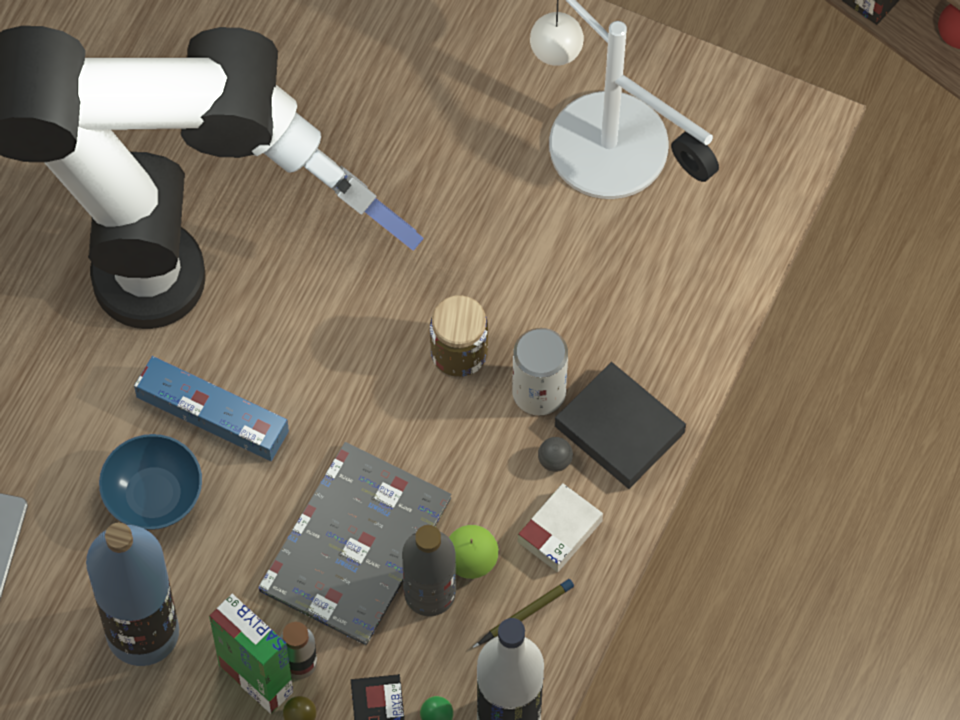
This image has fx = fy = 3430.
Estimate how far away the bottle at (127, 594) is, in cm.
388.7
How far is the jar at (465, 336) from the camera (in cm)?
415.2
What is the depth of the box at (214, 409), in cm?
429.3
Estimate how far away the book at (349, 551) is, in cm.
430.7
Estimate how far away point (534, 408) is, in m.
4.204
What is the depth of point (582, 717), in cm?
472.8
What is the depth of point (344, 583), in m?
4.120
